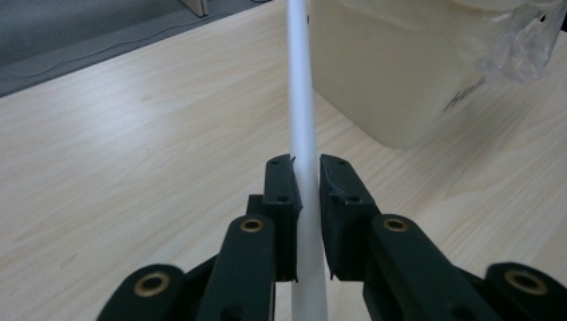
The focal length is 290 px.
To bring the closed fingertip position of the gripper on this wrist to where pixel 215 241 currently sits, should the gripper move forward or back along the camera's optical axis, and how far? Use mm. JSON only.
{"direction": "forward", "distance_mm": 96}

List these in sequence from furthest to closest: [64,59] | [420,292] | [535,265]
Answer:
[64,59]
[535,265]
[420,292]

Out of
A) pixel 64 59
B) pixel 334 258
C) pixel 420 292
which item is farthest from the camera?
pixel 64 59

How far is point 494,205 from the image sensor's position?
23.6 centimetres

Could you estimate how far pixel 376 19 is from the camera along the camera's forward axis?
0.20 meters

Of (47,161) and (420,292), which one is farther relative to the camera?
(47,161)

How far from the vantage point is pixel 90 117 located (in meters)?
0.27

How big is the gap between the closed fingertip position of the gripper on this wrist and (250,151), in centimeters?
14.9

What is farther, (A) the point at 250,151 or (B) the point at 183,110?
(B) the point at 183,110

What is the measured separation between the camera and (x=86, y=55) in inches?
52.87

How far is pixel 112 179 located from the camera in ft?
0.77

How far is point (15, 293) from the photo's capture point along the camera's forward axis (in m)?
0.18

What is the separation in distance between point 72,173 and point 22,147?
0.06m

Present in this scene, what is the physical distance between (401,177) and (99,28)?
1.75 metres

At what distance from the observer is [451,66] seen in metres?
0.19

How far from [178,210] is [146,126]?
0.10m

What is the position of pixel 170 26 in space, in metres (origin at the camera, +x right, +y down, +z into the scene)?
(-0.591, -0.704, 1.507)

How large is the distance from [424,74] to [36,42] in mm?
1820

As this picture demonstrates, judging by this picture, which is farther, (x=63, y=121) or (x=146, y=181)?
(x=63, y=121)

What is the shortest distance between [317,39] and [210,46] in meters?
0.15

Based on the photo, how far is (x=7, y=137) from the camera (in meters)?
0.26

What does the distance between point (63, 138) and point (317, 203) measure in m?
0.27

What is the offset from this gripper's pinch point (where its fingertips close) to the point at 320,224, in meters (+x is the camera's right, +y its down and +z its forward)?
(0.002, 0.013, -0.019)

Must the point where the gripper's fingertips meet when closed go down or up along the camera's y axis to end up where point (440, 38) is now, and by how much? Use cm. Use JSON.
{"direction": "up", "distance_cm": 8.2}

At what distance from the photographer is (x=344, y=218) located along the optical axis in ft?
0.25

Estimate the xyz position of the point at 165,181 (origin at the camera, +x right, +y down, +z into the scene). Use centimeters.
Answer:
(-9.6, 1.7, 23.6)

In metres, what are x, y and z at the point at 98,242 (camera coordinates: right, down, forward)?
(-0.132, 0.058, 0.205)
